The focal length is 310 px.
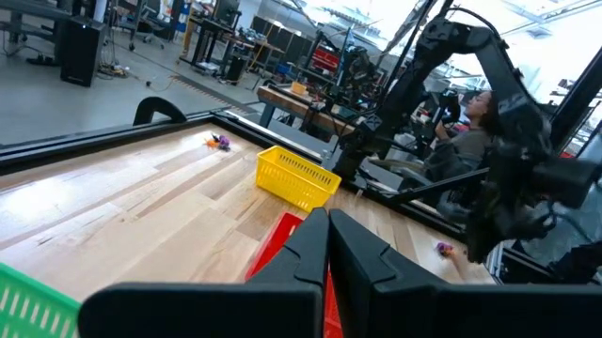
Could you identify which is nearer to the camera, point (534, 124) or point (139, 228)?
point (139, 228)

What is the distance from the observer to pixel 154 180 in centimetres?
43.9

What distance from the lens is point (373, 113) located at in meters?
0.725

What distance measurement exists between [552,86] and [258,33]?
4147 millimetres

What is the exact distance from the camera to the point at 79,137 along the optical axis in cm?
42.5

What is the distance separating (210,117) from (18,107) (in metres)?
2.287

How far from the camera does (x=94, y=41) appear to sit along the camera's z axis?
9.452 feet

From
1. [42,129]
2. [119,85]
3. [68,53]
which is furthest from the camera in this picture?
[119,85]

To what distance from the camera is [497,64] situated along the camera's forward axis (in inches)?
21.04

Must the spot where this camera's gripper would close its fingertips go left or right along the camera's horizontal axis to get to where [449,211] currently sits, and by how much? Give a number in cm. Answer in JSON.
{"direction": "right", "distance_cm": 24.5}

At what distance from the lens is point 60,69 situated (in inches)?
122.54

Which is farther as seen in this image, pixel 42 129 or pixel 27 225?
pixel 42 129

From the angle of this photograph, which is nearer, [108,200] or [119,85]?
[108,200]

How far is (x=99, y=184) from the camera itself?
38.1 cm

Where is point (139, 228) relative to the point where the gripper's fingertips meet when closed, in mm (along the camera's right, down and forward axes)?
(-194, 45, 232)

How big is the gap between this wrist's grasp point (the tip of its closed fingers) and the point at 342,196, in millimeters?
597

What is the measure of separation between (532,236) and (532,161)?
0.121 metres

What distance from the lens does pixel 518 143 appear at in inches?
19.30

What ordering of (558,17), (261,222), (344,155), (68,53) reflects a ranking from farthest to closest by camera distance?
(558,17)
(68,53)
(344,155)
(261,222)

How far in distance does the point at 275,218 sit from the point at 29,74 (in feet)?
11.212

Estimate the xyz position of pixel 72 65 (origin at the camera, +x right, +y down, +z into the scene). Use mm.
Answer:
(-2225, -1030, 2913)

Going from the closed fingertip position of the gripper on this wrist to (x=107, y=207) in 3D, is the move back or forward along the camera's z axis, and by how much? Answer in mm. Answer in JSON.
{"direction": "forward", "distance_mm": 241}

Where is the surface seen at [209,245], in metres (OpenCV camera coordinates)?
(-0.113, 0.089, 0.366)

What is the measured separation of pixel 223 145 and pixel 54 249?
417 millimetres

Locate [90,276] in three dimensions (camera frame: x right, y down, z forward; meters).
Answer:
(-0.186, 0.092, 0.264)

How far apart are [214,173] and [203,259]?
0.743 feet

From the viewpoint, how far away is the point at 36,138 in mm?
1909
